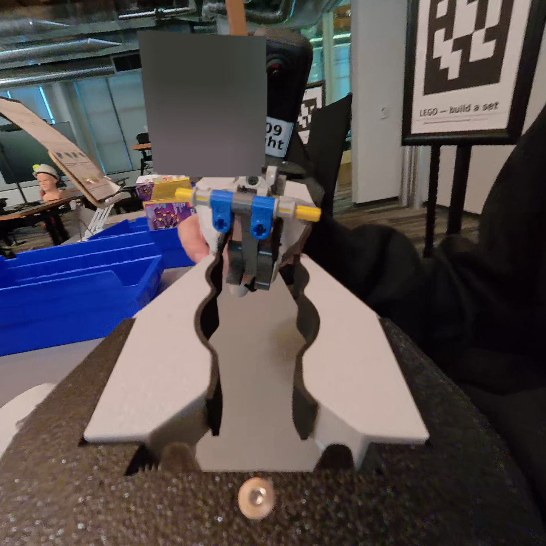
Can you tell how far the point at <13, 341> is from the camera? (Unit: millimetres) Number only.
407
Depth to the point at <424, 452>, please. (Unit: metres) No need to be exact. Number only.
0.06
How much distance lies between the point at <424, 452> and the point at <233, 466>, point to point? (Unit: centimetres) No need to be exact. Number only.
21
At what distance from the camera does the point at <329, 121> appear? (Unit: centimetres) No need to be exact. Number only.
118
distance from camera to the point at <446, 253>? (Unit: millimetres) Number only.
339
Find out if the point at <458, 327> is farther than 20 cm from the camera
yes
